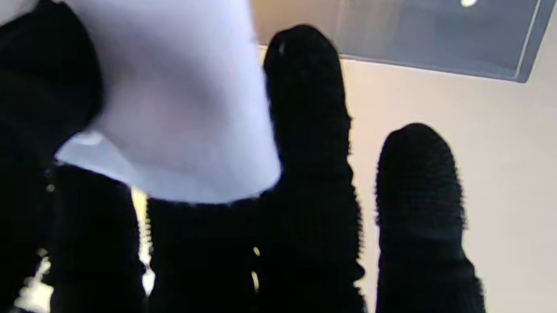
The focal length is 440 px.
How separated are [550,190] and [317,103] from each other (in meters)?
0.617

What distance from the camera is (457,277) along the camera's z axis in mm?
123

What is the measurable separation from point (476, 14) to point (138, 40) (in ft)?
1.732

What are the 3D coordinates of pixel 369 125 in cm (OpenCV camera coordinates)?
(10.0, -3.4, 53.8)

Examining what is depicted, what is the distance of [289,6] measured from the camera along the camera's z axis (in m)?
0.466

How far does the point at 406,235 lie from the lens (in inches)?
4.82

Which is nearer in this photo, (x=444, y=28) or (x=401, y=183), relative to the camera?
(x=401, y=183)

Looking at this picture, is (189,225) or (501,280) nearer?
(189,225)

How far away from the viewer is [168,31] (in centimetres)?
8.4

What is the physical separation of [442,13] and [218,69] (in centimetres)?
49.7

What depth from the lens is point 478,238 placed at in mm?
620

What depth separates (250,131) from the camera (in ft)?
0.289

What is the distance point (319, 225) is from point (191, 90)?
0.133 ft

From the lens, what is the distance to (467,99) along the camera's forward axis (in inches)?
22.21

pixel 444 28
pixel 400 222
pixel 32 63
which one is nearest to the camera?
pixel 32 63

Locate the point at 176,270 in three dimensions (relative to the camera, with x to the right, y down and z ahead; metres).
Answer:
(-0.024, 0.027, 0.099)

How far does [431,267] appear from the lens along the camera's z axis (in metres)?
0.121
